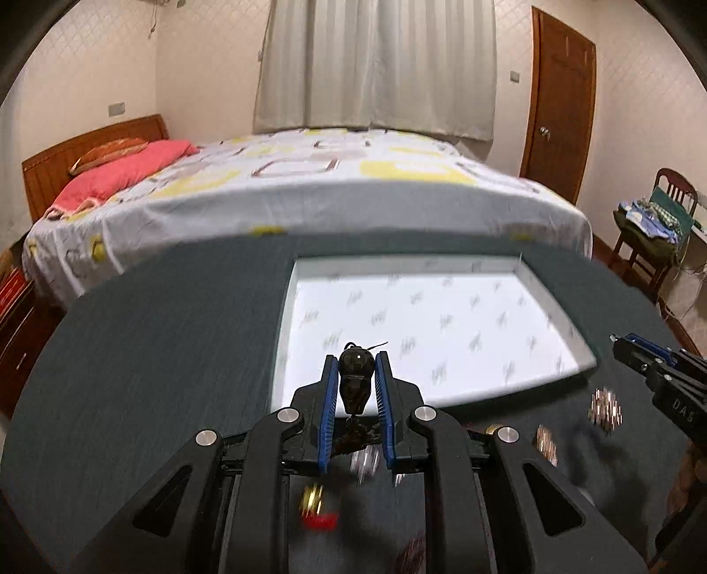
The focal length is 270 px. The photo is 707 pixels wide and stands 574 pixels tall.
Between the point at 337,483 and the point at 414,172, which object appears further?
the point at 414,172

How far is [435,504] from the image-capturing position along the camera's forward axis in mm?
43

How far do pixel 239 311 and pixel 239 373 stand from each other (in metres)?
0.095

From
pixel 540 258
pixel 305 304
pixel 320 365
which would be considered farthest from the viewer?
pixel 540 258

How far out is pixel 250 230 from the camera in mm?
513

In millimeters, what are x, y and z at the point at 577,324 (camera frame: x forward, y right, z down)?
(241, 261, 35)

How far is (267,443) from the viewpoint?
0.061m

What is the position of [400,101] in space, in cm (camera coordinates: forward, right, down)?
(141.7, 28.4, -126.3)

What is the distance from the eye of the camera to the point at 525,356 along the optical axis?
0.246m

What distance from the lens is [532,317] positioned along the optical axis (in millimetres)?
293

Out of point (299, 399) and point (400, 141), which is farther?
point (400, 141)

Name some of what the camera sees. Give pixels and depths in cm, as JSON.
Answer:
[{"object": "white tray", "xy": [449, 324], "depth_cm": 28.6}, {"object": "dark cloth", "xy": [177, 353], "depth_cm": 24.6}, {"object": "dark beaded pendant", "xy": [355, 380], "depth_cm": 11.4}]

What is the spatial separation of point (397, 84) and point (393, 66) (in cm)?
14.0

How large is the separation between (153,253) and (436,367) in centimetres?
64.6

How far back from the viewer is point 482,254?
0.352 meters

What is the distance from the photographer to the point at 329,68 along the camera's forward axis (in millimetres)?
1258

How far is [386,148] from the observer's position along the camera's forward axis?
90.3cm

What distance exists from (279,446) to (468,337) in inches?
9.90
